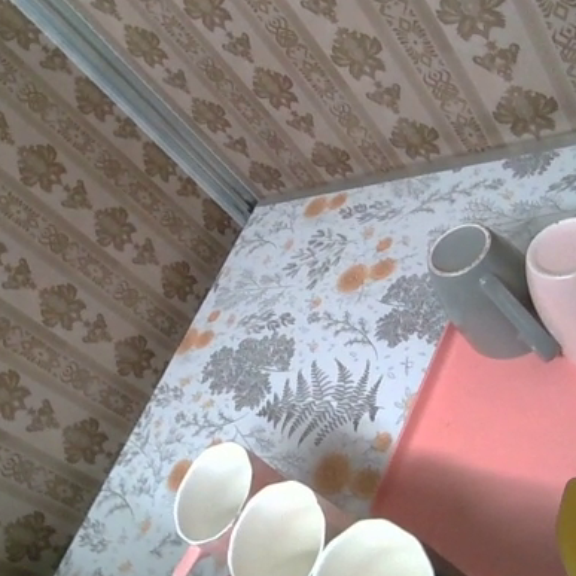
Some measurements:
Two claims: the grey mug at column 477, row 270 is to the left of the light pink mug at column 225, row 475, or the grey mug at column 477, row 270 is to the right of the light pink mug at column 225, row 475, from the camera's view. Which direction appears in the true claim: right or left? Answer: right
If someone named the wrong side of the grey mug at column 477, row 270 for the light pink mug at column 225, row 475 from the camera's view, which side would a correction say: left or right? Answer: left
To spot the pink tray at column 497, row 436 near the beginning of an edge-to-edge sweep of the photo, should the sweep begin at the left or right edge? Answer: right
